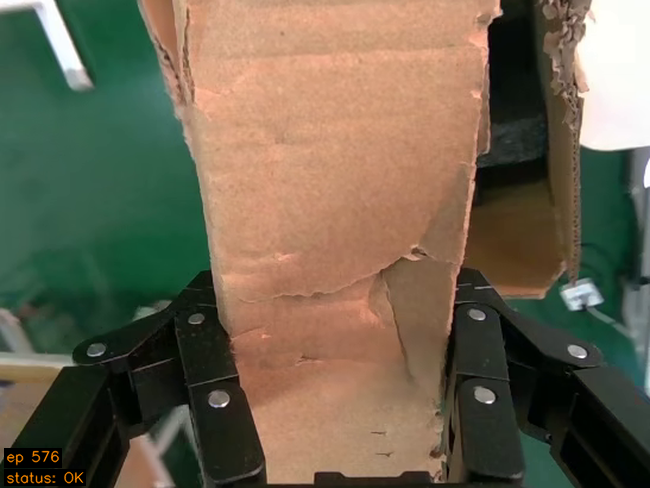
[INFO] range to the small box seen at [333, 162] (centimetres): 10
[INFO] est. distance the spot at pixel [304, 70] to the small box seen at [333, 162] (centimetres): 2
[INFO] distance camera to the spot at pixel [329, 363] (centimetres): 12
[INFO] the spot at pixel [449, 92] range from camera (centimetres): 10
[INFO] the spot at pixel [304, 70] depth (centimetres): 9
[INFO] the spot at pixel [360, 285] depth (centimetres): 11
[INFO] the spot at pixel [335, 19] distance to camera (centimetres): 9
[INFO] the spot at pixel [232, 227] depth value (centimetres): 11
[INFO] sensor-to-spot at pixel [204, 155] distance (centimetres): 10
